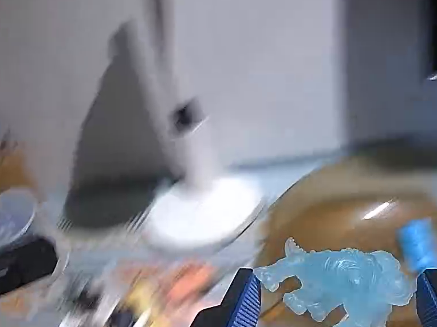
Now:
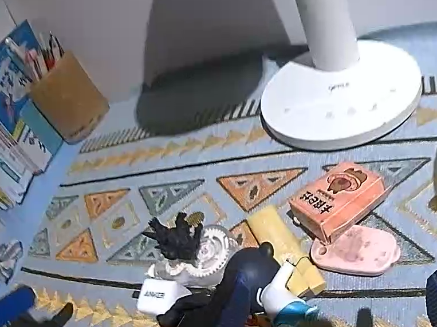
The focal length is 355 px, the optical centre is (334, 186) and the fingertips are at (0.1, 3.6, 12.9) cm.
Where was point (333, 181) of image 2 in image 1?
[186, 269]
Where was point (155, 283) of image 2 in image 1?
out of view
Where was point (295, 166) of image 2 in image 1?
[167, 260]
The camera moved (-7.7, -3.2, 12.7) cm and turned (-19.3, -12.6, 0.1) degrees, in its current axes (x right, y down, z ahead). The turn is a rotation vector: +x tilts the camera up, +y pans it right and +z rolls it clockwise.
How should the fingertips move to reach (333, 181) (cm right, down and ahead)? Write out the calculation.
Match in image 1: (186, 269)
Lens distortion: too large to triangulate
Depth: about 24.5 cm
Right of the camera = (x - centre x) * depth / focal length = (333 - 334) * 24.5 / 355 = -0.1 cm
Down from the camera = (y - centre y) * depth / focal length = (181 - 186) * 24.5 / 355 = -0.3 cm
From the fingertips = (right, down, depth) - fingertips = (-0.1, -0.3, 24.5) - (0.1, 3.6, 12.9) = (-0.2, -3.9, 11.6) cm
Between the fingers? no
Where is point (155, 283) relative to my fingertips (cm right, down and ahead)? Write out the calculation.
Match in image 1: out of view, so can't triangulate
Depth: about 21.9 cm
Right of the camera: about -12.6 cm
Down from the camera: about 6.8 cm
From the fingertips = (right, down, depth) - fingertips = (-12.6, 6.8, 21.9) - (0.1, 3.6, 12.9) = (-12.7, 3.2, 9.0) cm
Between the fingers? no
